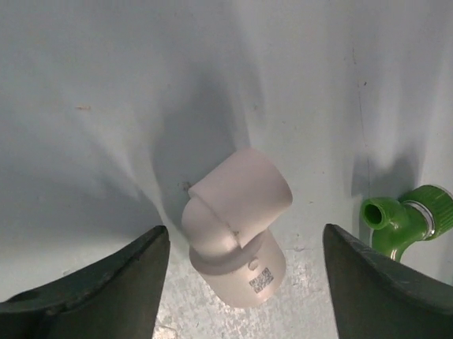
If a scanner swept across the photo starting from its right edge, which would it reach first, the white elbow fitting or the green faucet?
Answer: the green faucet
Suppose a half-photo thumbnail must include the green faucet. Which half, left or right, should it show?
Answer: right
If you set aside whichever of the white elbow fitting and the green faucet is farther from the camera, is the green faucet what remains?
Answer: no
